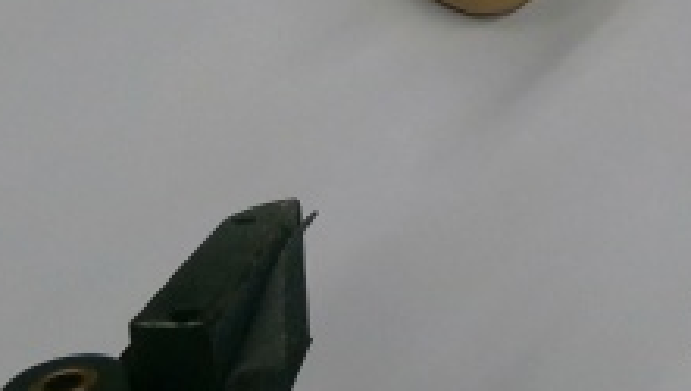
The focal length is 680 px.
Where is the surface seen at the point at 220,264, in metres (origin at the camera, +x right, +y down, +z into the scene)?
(-0.015, 0.008, 0.084)

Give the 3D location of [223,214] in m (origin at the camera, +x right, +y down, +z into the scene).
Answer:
(-0.043, 0.007, 0.254)

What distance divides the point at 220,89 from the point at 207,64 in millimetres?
16

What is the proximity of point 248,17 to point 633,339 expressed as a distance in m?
0.209

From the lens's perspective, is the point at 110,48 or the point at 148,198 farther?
the point at 110,48

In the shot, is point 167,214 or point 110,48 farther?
point 110,48

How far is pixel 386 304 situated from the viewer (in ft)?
0.741

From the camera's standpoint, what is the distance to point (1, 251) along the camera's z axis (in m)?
0.259

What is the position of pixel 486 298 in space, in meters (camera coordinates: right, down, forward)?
(0.047, 0.034, 0.221)

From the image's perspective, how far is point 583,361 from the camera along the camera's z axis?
205 mm

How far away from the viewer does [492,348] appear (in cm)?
21.2

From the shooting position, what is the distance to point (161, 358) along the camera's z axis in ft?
0.237

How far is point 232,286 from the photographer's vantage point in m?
0.078

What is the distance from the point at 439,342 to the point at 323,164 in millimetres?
83

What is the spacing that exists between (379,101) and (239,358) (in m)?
0.205

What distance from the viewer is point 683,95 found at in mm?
255

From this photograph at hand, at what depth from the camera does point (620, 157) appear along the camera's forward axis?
243 mm

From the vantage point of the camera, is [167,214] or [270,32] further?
[270,32]

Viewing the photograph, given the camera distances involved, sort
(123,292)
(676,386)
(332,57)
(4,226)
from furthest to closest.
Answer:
(332,57), (4,226), (123,292), (676,386)

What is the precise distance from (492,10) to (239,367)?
0.240 meters

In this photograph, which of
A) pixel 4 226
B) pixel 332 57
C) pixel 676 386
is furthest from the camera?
pixel 332 57

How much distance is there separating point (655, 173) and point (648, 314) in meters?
0.057

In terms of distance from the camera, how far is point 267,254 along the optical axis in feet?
0.282
